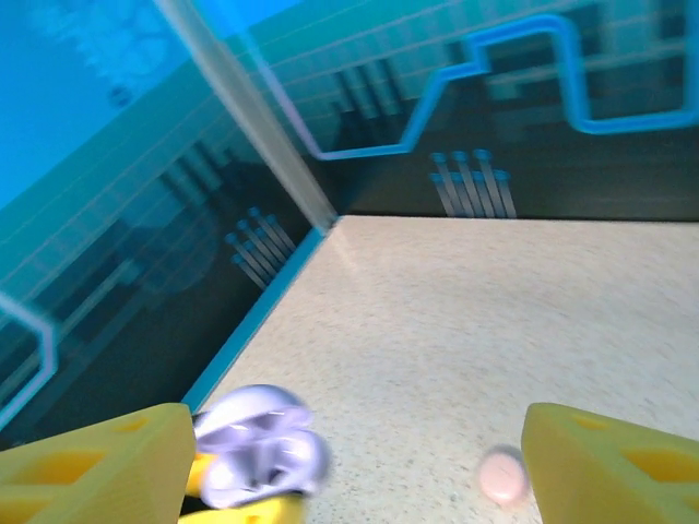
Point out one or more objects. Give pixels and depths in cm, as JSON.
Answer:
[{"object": "pink case", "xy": [502, 477], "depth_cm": 42.1}, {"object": "blue-edged wall", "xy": [251, 317], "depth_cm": 85.4}]

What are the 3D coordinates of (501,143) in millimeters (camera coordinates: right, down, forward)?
(212, -173, 600)

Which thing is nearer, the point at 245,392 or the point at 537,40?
the point at 245,392

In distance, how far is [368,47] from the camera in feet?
1.967

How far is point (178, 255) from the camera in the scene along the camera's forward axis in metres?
0.756

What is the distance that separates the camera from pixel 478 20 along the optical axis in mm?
493

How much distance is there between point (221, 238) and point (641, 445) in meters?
0.804

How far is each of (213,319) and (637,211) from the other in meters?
0.715

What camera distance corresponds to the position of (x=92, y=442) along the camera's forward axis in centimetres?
7.3

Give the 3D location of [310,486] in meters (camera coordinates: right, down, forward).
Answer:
(-0.016, 0.085, 0.165)

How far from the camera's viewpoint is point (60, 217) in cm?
62.1

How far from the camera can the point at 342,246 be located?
0.860 m

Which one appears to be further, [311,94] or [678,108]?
[311,94]

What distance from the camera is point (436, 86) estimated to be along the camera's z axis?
588mm

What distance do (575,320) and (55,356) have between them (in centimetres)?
72.7

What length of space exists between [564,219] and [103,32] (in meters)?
0.746

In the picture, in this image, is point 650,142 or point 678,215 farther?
point 678,215

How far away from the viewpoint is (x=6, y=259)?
1.899 feet
